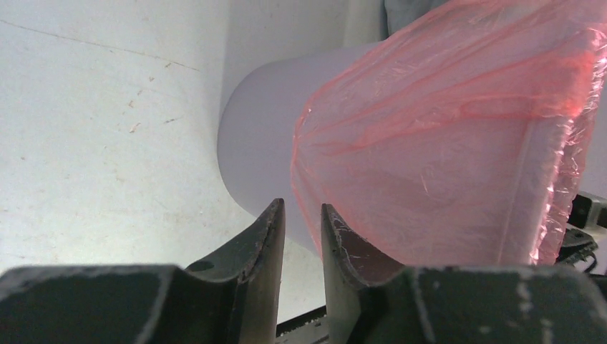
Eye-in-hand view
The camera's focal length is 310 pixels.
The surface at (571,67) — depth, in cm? 11.4
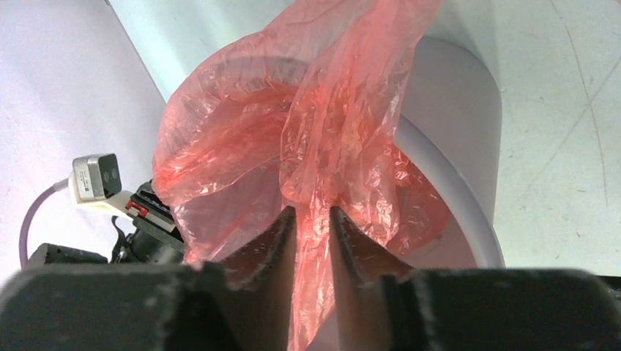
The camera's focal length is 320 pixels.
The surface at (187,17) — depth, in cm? 52.1
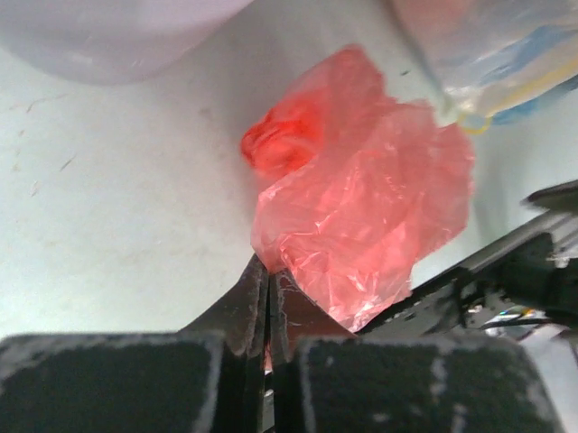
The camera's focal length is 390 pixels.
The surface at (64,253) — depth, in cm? 30.6
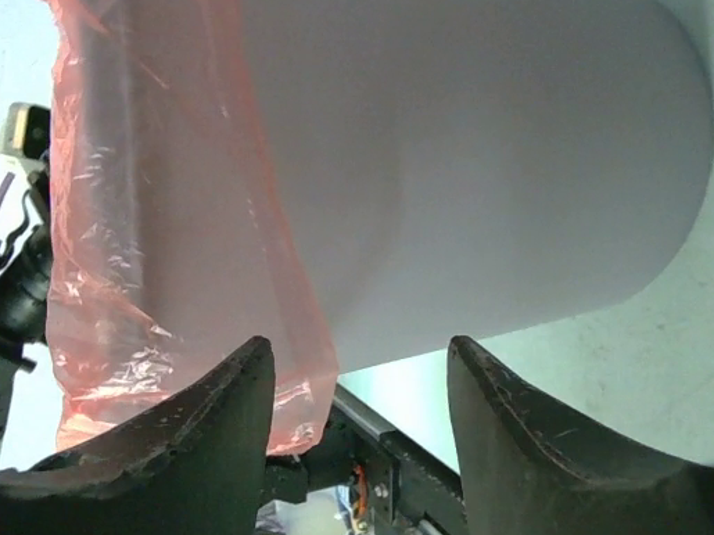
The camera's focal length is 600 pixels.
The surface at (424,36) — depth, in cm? 20.1
